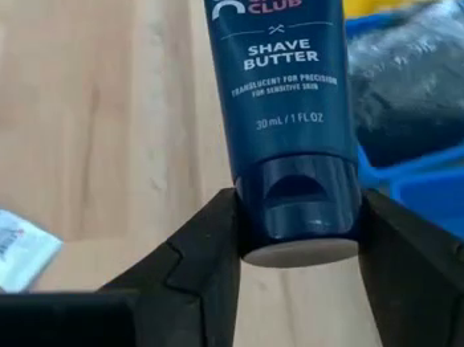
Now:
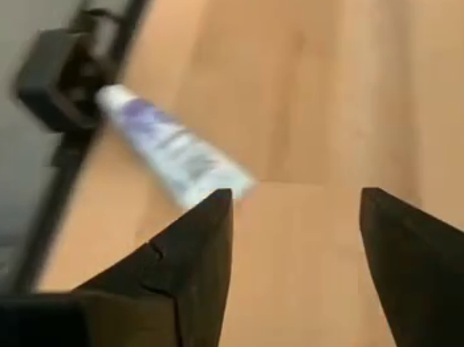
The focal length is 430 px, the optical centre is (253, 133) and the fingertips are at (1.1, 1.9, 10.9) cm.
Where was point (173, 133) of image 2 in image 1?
out of view
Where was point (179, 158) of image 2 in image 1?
out of view
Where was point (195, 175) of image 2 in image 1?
[0, 248]
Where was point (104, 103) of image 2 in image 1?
out of view
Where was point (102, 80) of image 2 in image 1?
out of view
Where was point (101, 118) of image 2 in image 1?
out of view
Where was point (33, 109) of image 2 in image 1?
out of view
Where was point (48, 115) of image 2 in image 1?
out of view
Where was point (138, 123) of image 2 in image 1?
out of view
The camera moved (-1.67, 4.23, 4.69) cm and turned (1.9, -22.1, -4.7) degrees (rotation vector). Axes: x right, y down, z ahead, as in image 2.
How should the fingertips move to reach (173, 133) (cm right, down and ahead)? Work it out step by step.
In image 1: out of view, so can't triangulate
Depth by eye ~ 23.2 cm
Right of the camera = (x - centre x) * depth / focal length = (173 - 253) * 23.2 / 430 = -4.3 cm
Down from the camera = (y - centre y) * depth / focal length = (133 - 133) * 23.2 / 430 = 0.0 cm
From the fingertips = (right, down, depth) - fingertips = (-4.3, 0.0, 23.2) - (1.1, 1.9, 10.9) = (-5.4, -1.9, 12.3) cm
Between the fingers? no
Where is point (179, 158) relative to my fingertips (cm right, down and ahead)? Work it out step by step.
In image 1: out of view, so can't triangulate
Depth by eye ~ 22.5 cm
Right of the camera = (x - centre x) * depth / focal length = (179 - 253) * 22.5 / 430 = -3.9 cm
Down from the camera = (y - centre y) * depth / focal length = (158 - 133) * 22.5 / 430 = 1.3 cm
From the fingertips = (right, down, depth) - fingertips = (-3.9, 1.3, 22.5) - (1.1, 1.9, 10.9) = (-5.0, -0.6, 11.6) cm
Between the fingers? no
